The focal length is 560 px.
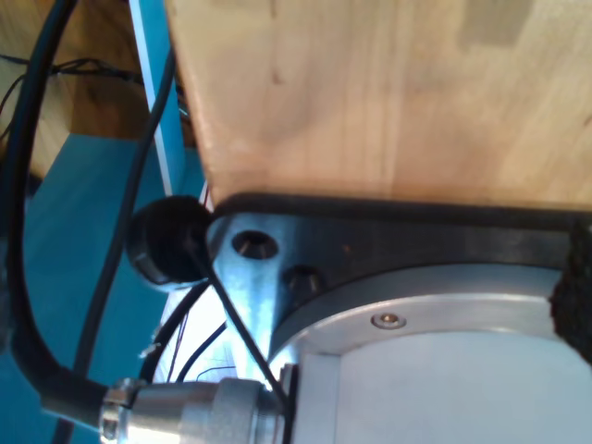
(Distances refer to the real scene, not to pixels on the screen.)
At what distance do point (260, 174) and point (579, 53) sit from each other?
0.224ft

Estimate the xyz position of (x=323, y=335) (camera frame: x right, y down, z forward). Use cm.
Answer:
(0.8, 2.9, 14.8)

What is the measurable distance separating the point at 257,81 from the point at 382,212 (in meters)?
0.043

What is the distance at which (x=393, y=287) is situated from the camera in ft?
0.432

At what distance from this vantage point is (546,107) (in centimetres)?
10.8

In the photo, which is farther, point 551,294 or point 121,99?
point 121,99

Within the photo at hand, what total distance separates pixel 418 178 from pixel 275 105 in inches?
1.43

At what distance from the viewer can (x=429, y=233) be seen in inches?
5.16

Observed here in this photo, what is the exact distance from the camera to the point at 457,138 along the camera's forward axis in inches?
4.58

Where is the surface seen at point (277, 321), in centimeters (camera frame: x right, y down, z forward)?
(-0.5, 2.8, 16.3)

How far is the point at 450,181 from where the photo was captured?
0.413 feet

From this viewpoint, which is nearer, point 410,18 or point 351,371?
point 410,18

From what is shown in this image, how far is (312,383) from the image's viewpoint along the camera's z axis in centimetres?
14.8

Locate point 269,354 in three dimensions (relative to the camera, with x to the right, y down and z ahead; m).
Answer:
(-0.007, 0.038, 0.165)

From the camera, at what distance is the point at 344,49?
0.340ft

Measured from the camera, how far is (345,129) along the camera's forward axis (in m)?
0.118

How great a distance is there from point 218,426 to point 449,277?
72 millimetres

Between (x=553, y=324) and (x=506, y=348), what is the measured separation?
0.045 ft

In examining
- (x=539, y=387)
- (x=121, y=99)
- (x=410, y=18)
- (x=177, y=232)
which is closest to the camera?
(x=410, y=18)

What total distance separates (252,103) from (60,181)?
42.37 inches

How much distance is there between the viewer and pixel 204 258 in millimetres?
151

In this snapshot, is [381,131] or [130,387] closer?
[381,131]

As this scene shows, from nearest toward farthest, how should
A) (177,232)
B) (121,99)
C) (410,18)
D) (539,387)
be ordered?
(410,18) → (539,387) → (177,232) → (121,99)
